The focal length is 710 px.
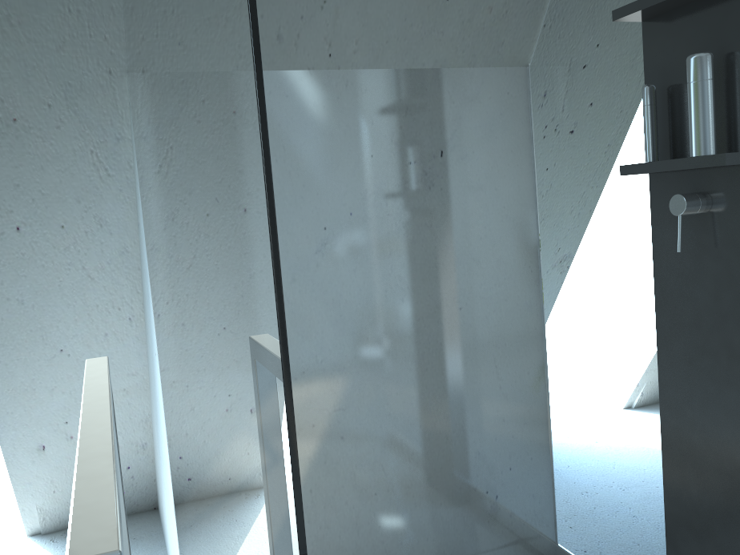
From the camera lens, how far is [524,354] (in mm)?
1915

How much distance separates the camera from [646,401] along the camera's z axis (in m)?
1.59

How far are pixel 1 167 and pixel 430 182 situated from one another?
39.1 inches

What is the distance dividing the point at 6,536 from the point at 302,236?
1.66m

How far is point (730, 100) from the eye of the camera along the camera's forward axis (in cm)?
122

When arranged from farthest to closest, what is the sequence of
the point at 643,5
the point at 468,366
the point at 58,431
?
the point at 58,431
the point at 468,366
the point at 643,5

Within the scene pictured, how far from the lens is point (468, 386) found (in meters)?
1.86

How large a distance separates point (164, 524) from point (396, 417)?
927 millimetres

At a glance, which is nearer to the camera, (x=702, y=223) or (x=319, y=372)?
(x=702, y=223)

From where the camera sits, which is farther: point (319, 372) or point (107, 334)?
point (107, 334)

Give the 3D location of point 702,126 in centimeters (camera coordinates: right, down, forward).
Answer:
(57, -26, 123)

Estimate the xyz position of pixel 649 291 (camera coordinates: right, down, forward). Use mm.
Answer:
(603, 31, 1542)

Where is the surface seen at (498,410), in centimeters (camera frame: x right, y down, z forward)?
(34, 35, 190)

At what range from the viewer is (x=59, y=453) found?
2223mm

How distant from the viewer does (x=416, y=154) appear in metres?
1.76

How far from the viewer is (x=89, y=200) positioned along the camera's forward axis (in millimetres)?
1678

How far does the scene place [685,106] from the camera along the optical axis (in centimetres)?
131

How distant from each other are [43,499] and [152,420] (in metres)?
0.51

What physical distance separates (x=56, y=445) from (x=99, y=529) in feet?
6.52

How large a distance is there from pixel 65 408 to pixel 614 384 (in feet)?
5.07

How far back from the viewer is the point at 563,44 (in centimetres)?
171

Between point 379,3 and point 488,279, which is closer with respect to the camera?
point 379,3

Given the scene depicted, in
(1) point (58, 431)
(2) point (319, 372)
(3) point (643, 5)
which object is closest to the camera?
(3) point (643, 5)
